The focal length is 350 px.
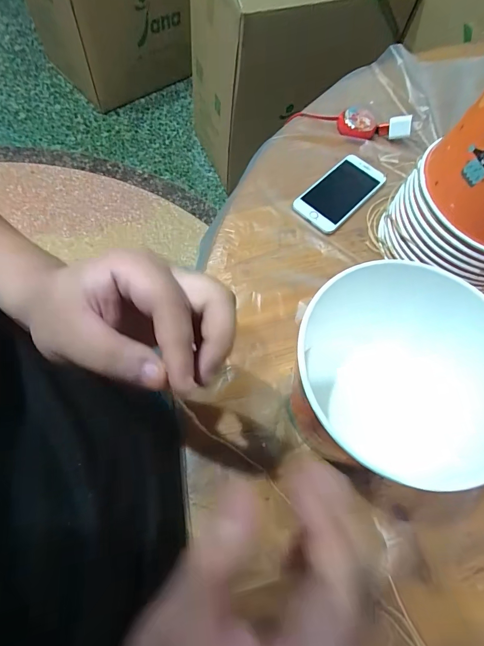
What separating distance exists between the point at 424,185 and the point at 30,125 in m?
1.729

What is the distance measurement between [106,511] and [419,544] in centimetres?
27.0

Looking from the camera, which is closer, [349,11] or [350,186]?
[350,186]

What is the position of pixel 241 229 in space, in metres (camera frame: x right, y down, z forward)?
(-0.001, -0.117, 0.443)

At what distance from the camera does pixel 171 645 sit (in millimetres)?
147

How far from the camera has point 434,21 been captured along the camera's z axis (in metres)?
1.064

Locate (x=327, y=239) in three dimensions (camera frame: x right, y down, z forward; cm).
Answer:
(10.7, -10.5, 44.7)

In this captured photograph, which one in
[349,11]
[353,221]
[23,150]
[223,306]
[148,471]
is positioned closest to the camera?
[223,306]

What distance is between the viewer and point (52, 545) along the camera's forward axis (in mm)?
232

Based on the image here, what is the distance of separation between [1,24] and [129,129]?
3.012 ft

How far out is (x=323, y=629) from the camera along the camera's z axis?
0.137 meters

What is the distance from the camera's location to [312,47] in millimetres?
1434

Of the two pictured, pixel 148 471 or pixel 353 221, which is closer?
pixel 148 471

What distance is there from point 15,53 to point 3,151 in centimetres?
64.2

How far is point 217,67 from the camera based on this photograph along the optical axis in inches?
51.52

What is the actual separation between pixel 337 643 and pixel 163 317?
0.154 metres

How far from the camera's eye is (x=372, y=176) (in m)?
0.488

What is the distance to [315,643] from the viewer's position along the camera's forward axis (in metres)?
0.135

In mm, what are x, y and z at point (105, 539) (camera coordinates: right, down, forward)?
(-94, 149, 242)

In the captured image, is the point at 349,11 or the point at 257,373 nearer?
the point at 257,373

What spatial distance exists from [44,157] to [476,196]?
63.78 inches

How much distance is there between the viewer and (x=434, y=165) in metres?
0.351

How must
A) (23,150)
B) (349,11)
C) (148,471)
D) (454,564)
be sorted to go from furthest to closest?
(23,150), (349,11), (454,564), (148,471)
